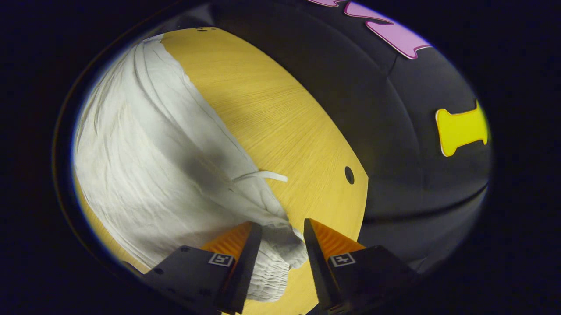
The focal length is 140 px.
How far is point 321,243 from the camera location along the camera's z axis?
0.084 meters

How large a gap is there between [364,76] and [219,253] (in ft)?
1.319

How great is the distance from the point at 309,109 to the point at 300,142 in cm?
13.1

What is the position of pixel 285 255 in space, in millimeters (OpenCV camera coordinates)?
(4, 126, 131)

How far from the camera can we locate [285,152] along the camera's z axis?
0.685ft

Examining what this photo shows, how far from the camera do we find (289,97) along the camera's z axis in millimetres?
278

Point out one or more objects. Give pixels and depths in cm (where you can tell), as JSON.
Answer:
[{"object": "white drawstring", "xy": [263, 176], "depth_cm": 16.2}, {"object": "table", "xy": [271, 113], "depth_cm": 22.4}, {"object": "gathered elastic waist", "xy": [276, 258]}]

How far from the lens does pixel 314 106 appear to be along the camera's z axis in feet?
1.094

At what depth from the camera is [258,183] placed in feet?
0.501

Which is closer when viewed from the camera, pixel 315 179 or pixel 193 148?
pixel 193 148

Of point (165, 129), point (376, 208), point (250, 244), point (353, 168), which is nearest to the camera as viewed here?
point (250, 244)

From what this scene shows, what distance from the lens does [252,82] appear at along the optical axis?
0.226 m

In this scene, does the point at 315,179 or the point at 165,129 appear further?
the point at 315,179

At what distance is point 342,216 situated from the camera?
0.806ft

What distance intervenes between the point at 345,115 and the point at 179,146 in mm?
383

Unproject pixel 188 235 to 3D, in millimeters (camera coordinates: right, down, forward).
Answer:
(-83, 75, 88)

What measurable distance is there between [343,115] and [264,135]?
0.877ft

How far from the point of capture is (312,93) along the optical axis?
1.140ft
